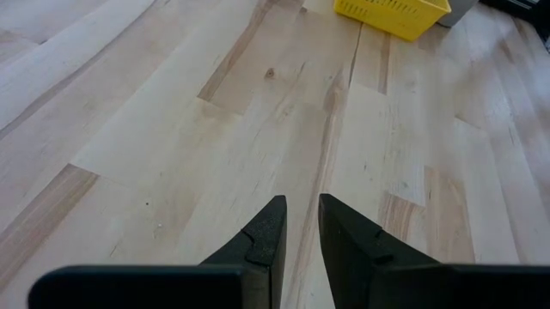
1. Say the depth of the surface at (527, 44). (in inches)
20.2 inches
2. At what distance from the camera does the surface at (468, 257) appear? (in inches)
8.7 inches
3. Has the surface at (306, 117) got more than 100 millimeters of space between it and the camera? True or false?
True
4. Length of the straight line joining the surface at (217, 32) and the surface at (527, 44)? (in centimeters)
57.6 centimeters
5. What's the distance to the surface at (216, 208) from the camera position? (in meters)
0.190 meters
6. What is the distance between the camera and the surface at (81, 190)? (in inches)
6.8 inches
